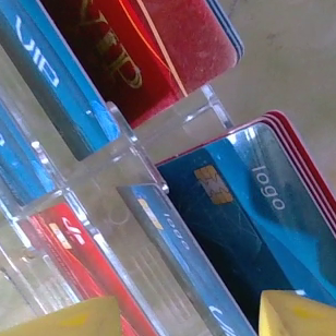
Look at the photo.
Query: Quick one: the surface at [39, 216] or the blue chip card at [293, 228], which is farther out from the camera?
Result: The surface at [39, 216]
Query: What is the distance between the camera and the surface at [25, 152]?
Result: ~5.2 inches
Query: Give me the depth of the red card at [116, 7].
Result: ~4.0 inches
Query: Depth to the surface at [119, 33], please.
Result: ~4.1 inches
Query: Find the real distance, not the image one, between the blue chip card at [293, 228] and the surface at [39, 216].
Result: ~3.7 inches
Query: Depth of the surface at [257, 226] from the viewer?
Result: ~4.2 inches
Query: what is distance of the surface at [230, 217] to the camera
Result: ~4.4 inches
Query: How long would a straight line from the surface at [240, 217] to the red card at [116, 7] be?
Result: ~2.4 inches
